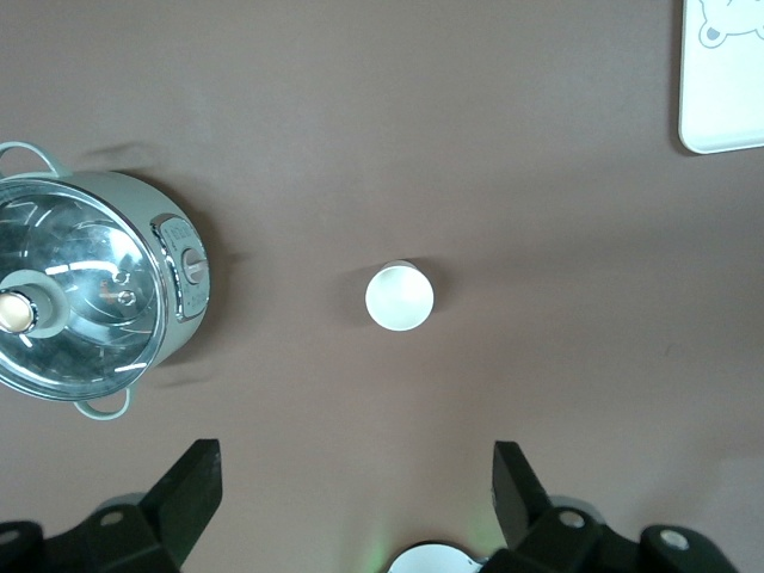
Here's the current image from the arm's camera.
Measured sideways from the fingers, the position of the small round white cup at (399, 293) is 1 inch right.
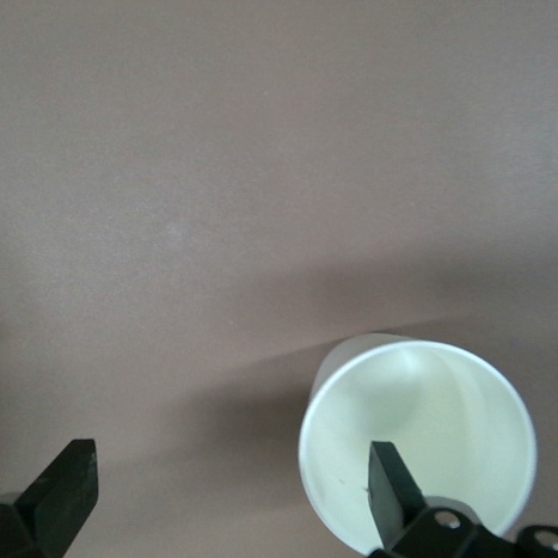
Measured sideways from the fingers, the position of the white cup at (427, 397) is 4 inches right.
